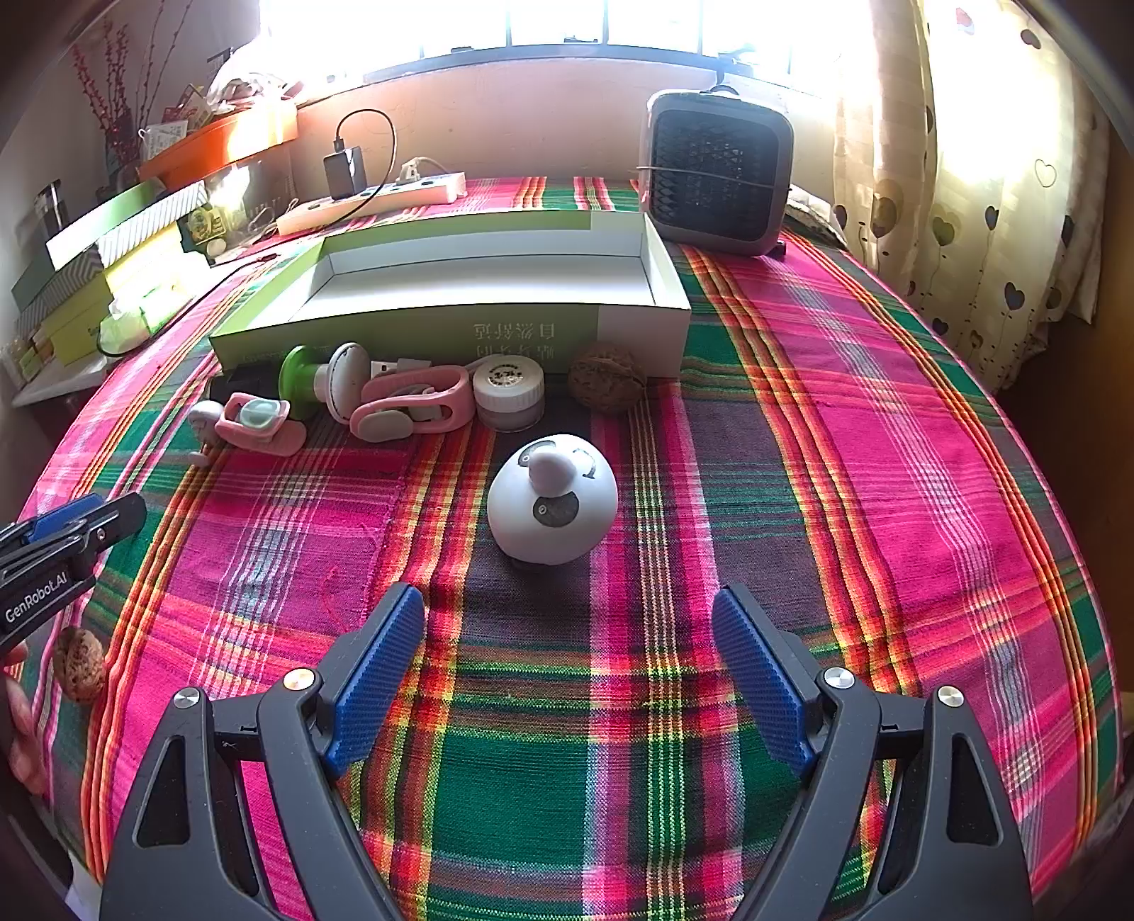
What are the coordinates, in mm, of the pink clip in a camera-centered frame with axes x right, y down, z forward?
[-55, -25, 158]
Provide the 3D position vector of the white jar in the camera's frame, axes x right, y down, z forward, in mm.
[-20, -31, 154]
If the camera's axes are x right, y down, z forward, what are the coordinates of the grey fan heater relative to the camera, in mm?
[112, -222, 247]
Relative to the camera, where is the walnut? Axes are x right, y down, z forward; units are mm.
[16, -37, 159]
